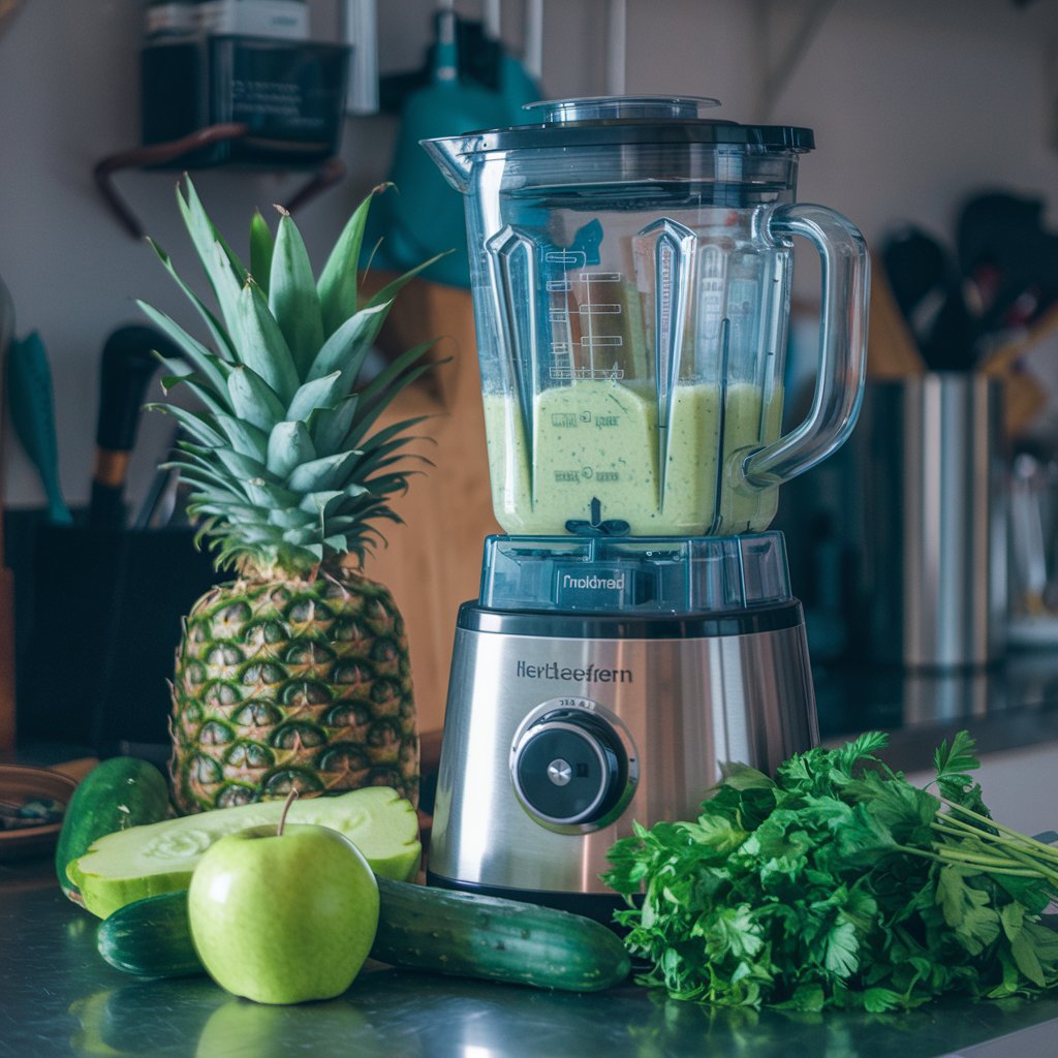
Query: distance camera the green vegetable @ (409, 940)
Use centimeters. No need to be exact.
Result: around 111 centimeters
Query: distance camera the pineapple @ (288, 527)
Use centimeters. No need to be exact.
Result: around 130 centimeters
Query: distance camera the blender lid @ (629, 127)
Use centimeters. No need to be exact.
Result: around 114 centimeters
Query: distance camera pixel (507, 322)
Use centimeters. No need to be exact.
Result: around 125 centimeters
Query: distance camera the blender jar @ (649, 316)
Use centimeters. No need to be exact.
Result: around 121 centimeters
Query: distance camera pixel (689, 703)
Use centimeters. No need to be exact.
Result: around 113 centimeters
